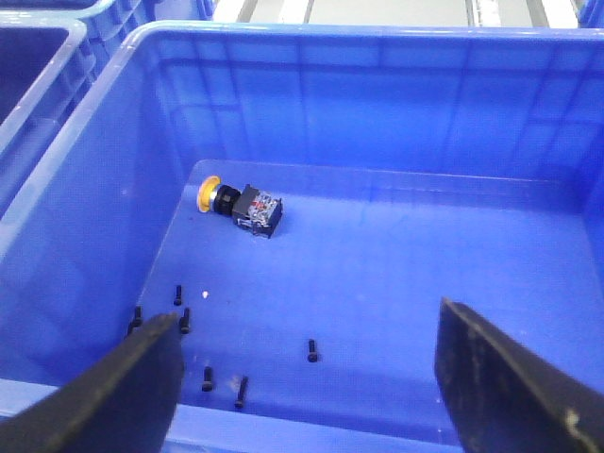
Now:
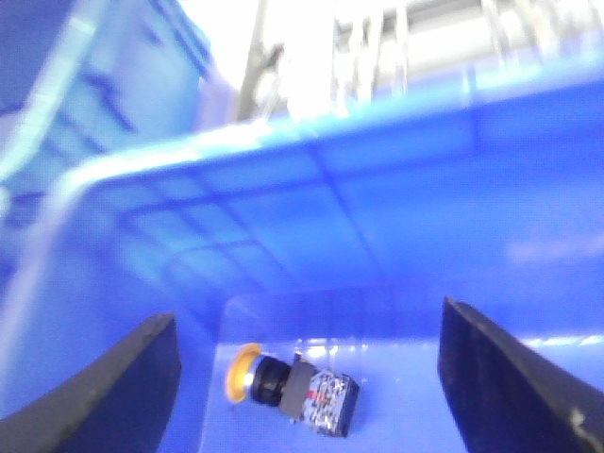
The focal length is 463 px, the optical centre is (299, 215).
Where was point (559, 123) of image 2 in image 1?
[420, 60]
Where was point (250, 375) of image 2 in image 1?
[214, 192]
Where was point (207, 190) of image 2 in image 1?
[226, 56]
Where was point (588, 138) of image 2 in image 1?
[433, 73]
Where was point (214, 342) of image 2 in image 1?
[185, 181]
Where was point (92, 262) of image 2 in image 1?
[143, 78]
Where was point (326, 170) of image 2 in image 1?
[301, 59]
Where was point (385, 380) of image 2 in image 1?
[298, 215]
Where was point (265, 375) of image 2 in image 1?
[224, 194]
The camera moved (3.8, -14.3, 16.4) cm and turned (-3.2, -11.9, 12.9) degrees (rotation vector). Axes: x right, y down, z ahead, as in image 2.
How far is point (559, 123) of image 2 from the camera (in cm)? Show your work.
Same point in image 1: (420, 60)
Lens distortion: small
Corrected for the turn = (420, 60) rotated by (3.2, 11.9, -12.9) degrees = (488, -19)
Disparity in y = -19 - 123 = -142 px
Pixels from centre = -19 - 215 = -234 px
Depth = (focal length * move down - pixels from centre * move ahead) / disparity = (463 * (-14.3) - (-234) * 16.4) / (-142) = (-6620.9 - (-3837.6)) / (-142) = -2783.3 / (-142) = 19.6 cm
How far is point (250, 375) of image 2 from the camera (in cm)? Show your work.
Same point in image 1: (214, 192)
Lens distortion: small
Corrected for the turn = (214, 192) rotated by (3.2, 11.9, -12.9) degrees = (304, 175)
Disparity in y = 175 - 375 = -200 px
Pixels from centre = 175 - 215 = -40 px
Depth = (focal length * move down - pixels from centre * move ahead) / disparity = (463 * (-14.3) - (-40) * 16.4) / (-200) = (-6620.9 - (-656)) / (-200) = -5964.9 / (-200) = 29.8 cm
